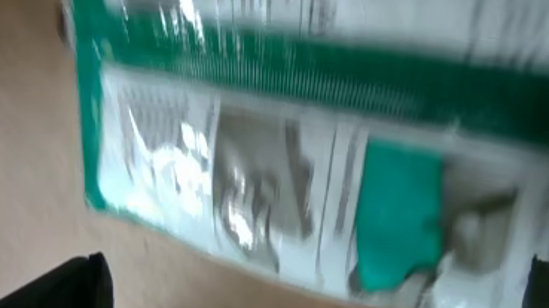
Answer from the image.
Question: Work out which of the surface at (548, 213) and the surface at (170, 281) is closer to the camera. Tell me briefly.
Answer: It's the surface at (548, 213).

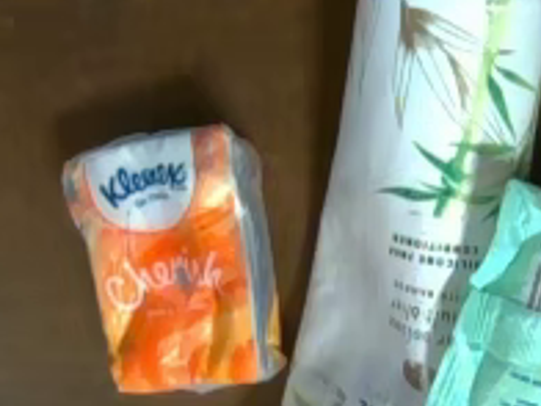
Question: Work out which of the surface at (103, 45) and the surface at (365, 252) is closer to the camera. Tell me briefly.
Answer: It's the surface at (365, 252).

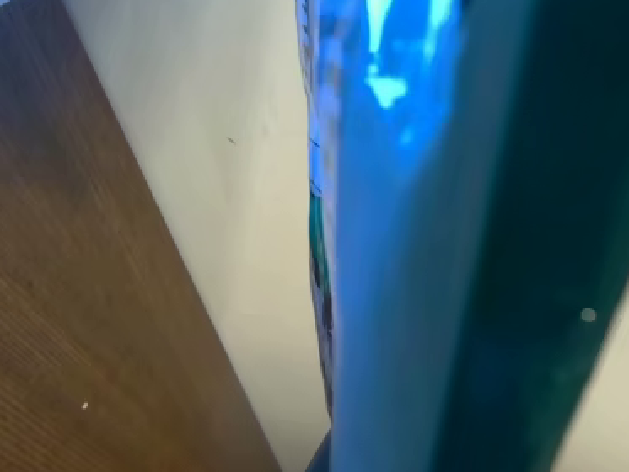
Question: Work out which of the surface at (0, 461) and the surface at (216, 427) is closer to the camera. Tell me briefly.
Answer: It's the surface at (0, 461).

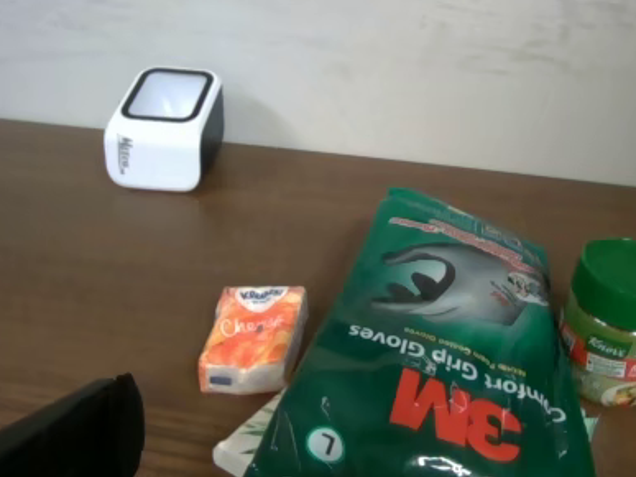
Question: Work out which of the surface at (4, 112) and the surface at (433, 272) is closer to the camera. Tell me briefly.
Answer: It's the surface at (433, 272).

